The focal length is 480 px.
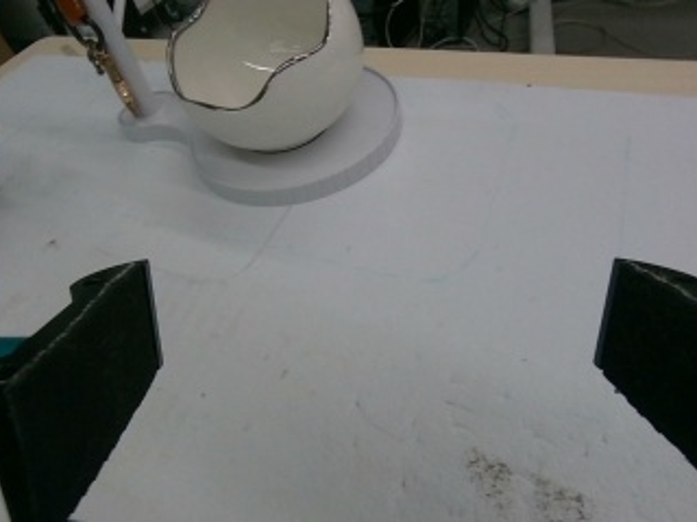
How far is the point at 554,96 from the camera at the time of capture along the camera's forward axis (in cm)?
35.5

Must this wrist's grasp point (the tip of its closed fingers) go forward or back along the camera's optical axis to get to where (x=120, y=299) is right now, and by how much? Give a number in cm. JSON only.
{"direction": "back", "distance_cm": 3.4}

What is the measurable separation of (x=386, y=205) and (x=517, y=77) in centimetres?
18.5

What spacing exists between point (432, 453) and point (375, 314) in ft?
0.257

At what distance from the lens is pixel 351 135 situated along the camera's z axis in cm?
34.2

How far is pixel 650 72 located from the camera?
1.245ft

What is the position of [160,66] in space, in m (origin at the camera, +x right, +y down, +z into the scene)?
(-0.201, -0.208, 0.494)

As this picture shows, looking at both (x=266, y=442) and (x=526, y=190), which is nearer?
(x=266, y=442)

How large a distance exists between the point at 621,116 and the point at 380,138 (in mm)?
165

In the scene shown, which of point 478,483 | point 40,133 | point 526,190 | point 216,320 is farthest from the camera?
point 40,133

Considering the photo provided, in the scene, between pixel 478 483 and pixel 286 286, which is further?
pixel 286 286

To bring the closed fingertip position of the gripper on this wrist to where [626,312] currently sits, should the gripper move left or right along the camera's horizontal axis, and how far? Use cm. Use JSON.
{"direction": "right", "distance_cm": 4.6}

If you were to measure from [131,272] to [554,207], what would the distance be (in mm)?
264

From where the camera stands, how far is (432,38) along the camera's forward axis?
65.26 inches

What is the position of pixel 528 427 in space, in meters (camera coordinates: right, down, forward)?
(0.079, 0.074, 0.213)

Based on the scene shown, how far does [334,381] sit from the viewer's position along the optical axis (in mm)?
240

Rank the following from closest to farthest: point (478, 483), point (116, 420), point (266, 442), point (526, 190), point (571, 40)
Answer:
point (116, 420)
point (478, 483)
point (266, 442)
point (526, 190)
point (571, 40)

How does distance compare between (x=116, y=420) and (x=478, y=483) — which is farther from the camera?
(x=478, y=483)

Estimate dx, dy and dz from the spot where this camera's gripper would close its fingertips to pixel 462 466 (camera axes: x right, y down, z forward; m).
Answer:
(0.046, 0.083, 0.094)

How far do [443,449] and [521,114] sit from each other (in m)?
0.248

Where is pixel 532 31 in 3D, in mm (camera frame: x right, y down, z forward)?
(587, -735, 1533)

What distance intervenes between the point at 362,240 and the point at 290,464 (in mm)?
137

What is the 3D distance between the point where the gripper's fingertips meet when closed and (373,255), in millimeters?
175

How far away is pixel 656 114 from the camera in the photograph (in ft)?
1.074

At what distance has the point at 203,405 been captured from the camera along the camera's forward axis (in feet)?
0.793

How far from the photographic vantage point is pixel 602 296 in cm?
24.7

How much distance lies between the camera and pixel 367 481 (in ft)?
0.682
